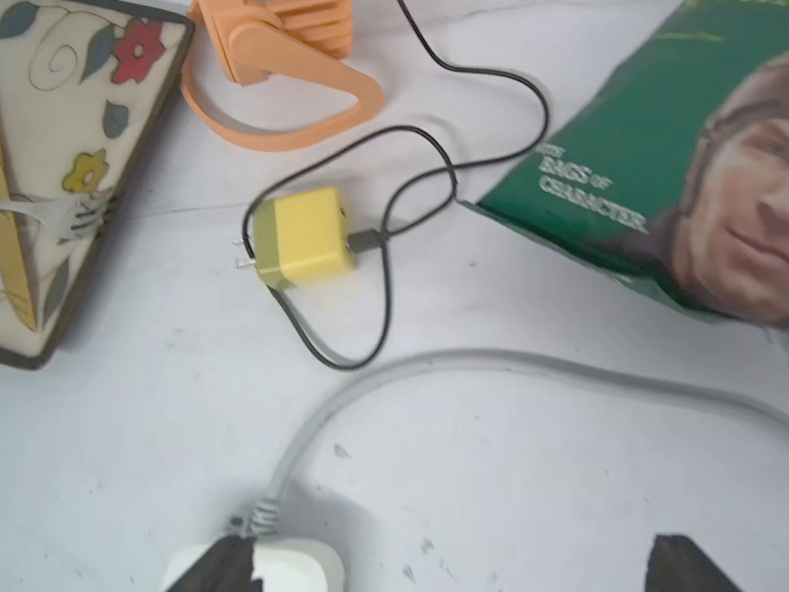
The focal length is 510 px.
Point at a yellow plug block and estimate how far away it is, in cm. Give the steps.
Location: (299, 222)
Edge pixels: (255, 248), (347, 229)
Size in pixels = sqrt((347 - 255)^2 + (248 - 229)^2) = 94 px
Actual size ≈ 4.7 cm
Distance = focal length * actual size / size in pixels = 510 * 4.7 / 94 = 25.5 cm
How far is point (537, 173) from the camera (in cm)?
20.2
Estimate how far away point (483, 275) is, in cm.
26.7
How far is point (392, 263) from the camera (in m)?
0.276
